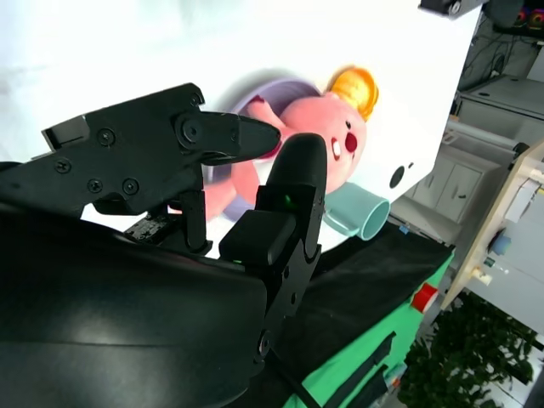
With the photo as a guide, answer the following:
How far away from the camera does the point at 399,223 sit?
1207 mm

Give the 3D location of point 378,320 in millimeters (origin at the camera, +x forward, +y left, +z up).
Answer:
(934, -292, -318)

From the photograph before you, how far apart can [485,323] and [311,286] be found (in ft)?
13.442

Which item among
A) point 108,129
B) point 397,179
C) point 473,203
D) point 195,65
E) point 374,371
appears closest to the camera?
point 108,129

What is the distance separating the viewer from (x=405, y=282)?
3.384 ft

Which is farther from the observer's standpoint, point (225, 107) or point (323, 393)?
point (323, 393)

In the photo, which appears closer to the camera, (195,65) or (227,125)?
(227,125)

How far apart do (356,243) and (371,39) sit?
2.385 feet

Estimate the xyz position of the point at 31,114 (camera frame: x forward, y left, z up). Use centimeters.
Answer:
(25.1, 18.4, 7.0)

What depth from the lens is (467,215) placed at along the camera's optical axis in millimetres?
1986

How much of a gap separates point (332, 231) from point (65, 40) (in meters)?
0.552

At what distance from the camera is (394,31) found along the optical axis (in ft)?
1.696

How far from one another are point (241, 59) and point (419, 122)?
525mm

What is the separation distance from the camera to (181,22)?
294mm

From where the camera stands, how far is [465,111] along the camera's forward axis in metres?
2.340

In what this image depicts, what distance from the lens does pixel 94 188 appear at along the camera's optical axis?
72mm

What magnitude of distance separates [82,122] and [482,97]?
109.63 inches

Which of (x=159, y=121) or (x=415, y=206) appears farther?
(x=415, y=206)

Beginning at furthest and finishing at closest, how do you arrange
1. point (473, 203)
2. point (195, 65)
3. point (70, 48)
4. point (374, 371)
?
1. point (473, 203)
2. point (374, 371)
3. point (195, 65)
4. point (70, 48)

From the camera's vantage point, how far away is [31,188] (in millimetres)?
63

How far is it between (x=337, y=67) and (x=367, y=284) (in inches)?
28.29

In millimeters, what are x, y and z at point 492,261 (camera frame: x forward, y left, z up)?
(2262, -1488, -375)

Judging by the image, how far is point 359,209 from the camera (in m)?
0.546
